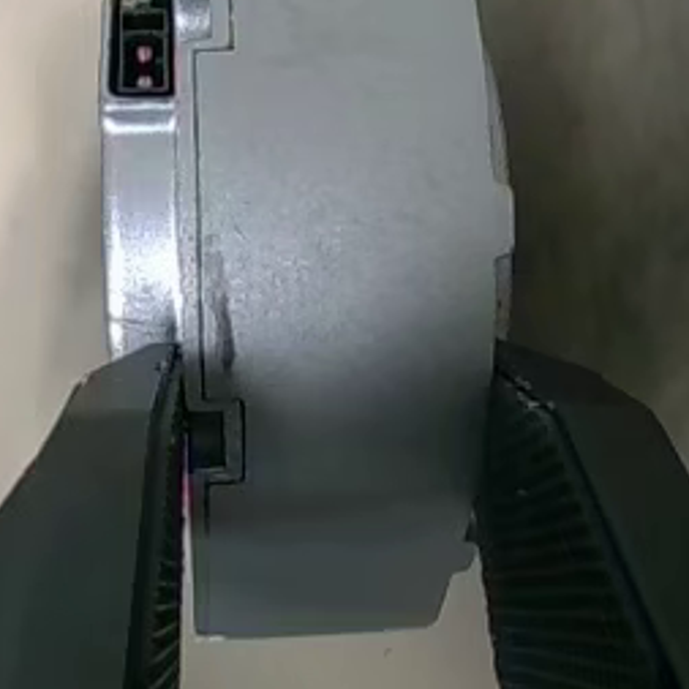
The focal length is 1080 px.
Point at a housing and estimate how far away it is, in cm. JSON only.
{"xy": [347, 202], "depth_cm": 8.8}
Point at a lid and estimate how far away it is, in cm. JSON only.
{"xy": [145, 216], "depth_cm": 9.7}
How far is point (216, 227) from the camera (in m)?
0.09
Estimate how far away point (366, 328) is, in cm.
8.7
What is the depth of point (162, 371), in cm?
8.5
